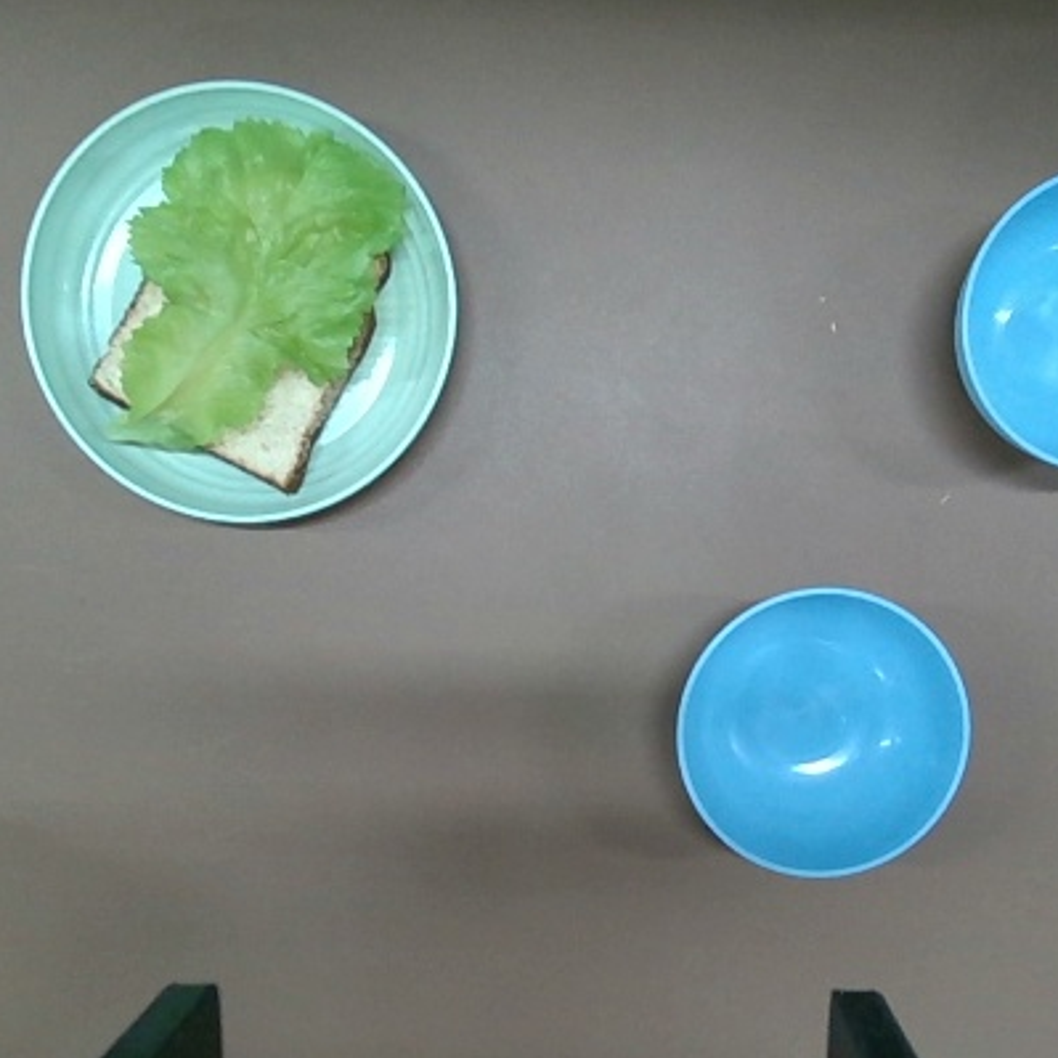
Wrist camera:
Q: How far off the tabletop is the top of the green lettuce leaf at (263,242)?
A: 4.2 cm.
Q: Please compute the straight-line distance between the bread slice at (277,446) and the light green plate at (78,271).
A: 12.5 cm.
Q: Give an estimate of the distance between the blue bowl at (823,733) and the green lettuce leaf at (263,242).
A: 35.3 cm.
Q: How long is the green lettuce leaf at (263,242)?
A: 13.7 cm.
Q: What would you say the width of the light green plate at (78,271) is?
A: 20.1 cm.
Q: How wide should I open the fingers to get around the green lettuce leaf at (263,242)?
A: 9.8 cm.
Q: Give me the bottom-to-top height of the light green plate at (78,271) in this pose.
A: 2.0 cm.
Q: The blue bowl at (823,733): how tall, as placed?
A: 4.7 cm.
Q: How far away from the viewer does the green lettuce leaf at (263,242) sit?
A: 46.9 cm.
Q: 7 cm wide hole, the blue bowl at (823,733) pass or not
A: Nope.
